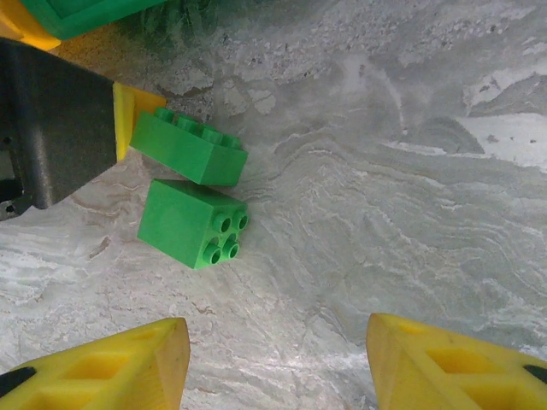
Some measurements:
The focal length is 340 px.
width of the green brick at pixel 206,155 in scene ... 1.0 in
